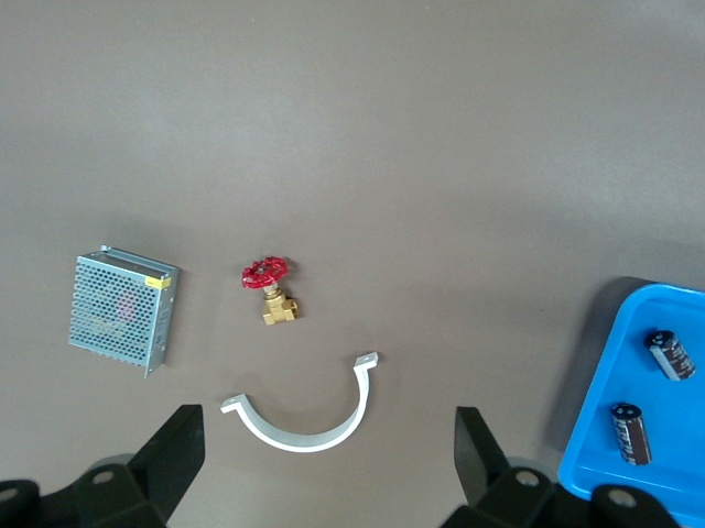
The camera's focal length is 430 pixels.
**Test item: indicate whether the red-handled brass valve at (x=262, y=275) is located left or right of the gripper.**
From what I can see, left.

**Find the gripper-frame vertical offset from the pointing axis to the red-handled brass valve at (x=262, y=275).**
Go 3.0 cm up.

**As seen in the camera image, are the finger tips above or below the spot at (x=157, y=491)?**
The finger tips appear above the spot at (x=157, y=491) in the camera image.

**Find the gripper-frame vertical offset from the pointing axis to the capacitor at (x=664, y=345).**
Move the gripper 4.1 cm down.

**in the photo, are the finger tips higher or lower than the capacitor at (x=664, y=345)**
In the photo, the finger tips appear lower than the capacitor at (x=664, y=345).

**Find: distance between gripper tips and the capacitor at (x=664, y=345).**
I'd put it at 42.6 cm.

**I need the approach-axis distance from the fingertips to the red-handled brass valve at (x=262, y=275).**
28.8 cm more.

